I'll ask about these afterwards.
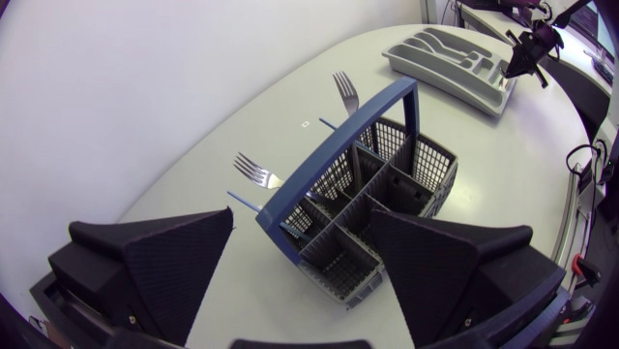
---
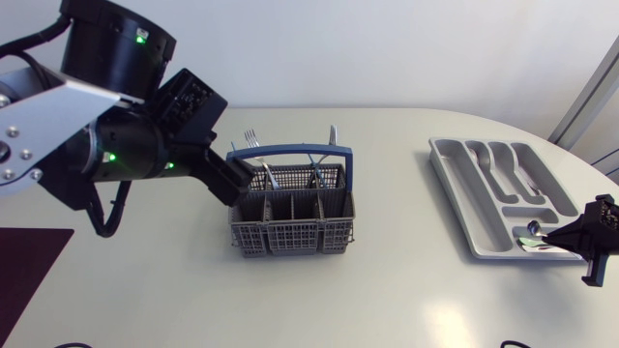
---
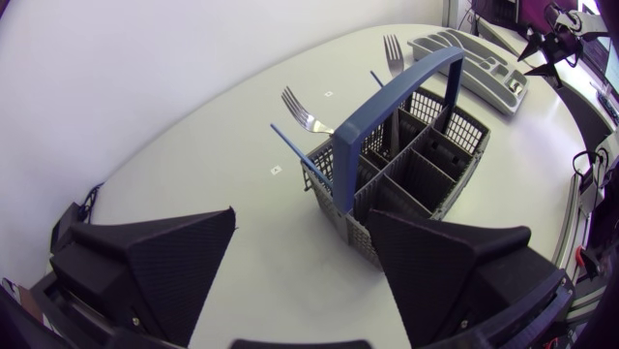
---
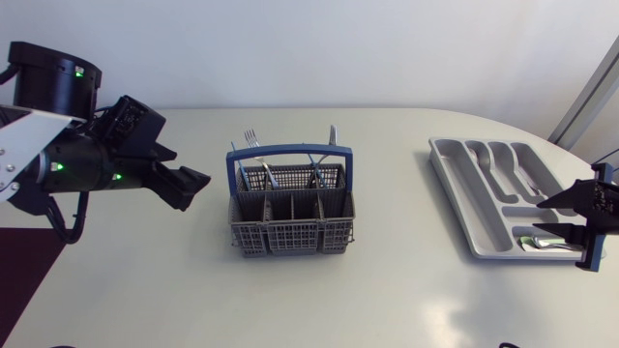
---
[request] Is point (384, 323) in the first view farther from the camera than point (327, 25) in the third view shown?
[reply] No
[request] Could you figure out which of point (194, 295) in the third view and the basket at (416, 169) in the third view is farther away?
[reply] The basket at (416, 169) in the third view
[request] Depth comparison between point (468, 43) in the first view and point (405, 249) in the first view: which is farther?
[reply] Point (468, 43) in the first view
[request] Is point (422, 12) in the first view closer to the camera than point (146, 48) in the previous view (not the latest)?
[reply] No
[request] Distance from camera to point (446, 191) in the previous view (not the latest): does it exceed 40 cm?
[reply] No
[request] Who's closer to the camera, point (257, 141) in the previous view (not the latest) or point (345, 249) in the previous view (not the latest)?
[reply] Point (345, 249) in the previous view (not the latest)
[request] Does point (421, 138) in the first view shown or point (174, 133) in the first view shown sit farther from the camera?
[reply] Point (174, 133) in the first view shown
